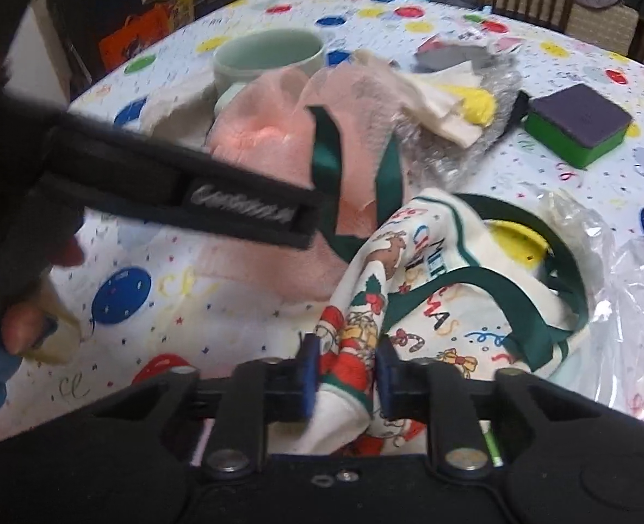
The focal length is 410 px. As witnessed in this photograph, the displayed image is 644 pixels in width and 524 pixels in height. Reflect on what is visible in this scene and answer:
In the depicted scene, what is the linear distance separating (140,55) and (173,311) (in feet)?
1.388

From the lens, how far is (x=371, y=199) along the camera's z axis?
8.05 inches

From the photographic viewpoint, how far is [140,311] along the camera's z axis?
0.232 metres

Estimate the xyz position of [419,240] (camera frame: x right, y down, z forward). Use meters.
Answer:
(0.047, -0.010, 0.195)

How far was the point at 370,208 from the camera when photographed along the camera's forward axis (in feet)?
0.676

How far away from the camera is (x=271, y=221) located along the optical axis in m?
0.107

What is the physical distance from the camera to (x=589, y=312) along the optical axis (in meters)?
0.203

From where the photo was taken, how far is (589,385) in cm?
18.3

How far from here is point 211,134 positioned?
0.701 ft

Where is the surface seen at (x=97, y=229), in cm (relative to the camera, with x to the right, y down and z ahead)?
(-17.0, -2.3, 27.3)

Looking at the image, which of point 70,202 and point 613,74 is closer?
point 70,202

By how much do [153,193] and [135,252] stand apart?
19.5cm

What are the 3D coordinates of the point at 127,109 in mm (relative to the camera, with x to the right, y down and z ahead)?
(-212, -160, 378)

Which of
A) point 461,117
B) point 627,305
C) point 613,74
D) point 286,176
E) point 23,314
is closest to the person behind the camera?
point 23,314

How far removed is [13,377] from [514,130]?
44.0cm

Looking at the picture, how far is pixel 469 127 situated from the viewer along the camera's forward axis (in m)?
0.252

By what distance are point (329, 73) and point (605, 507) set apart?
0.224 metres

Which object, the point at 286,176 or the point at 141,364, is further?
the point at 141,364

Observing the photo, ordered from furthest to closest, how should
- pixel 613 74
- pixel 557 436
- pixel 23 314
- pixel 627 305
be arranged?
1. pixel 613 74
2. pixel 627 305
3. pixel 23 314
4. pixel 557 436

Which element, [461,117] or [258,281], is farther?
[461,117]

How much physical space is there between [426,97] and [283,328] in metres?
0.168

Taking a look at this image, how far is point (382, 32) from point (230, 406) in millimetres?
505

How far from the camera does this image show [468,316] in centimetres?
19.8
